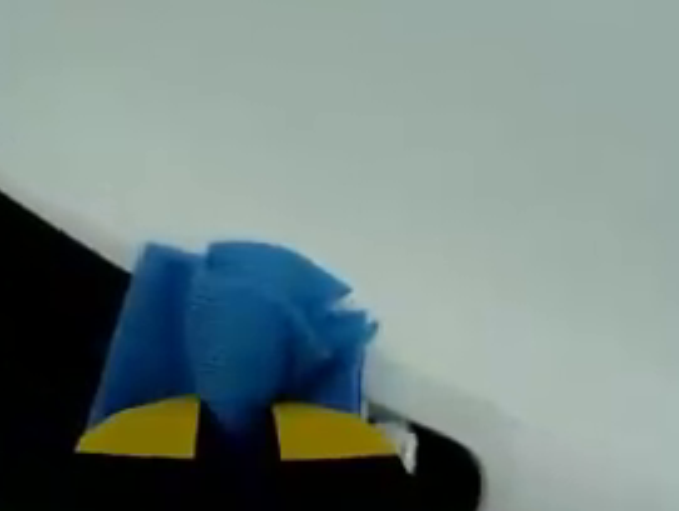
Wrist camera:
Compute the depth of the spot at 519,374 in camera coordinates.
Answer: 14.6 cm
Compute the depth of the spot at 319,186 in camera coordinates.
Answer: 15.5 cm
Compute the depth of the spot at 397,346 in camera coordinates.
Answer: 14.7 cm
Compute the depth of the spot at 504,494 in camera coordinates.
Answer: 14.0 cm
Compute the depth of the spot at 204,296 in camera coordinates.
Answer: 11.7 cm
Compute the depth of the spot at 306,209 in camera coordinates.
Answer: 15.4 cm
